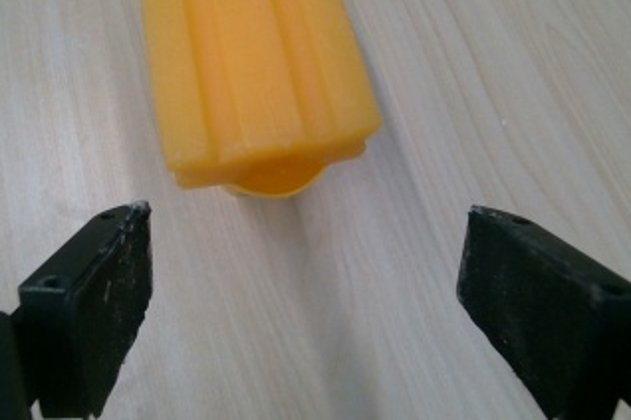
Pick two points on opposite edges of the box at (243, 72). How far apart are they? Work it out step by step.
Real size ≈ 7.1 cm
Endpoints: (151, 85), (362, 57)
Apparent size = sqrt((362 - 151)^2 + (85 - 57)^2) = 213 px
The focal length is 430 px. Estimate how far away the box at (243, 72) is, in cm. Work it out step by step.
Depth = focal length * real size / apparent size = 430 * 7.1 / 213 = 14.3 cm
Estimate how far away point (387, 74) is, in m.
0.239
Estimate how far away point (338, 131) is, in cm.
14.0
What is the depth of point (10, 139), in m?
0.228
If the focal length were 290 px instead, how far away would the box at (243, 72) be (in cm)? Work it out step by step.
Depth = focal length * real size / apparent size = 290 * 7.1 / 213 = 9.7 cm
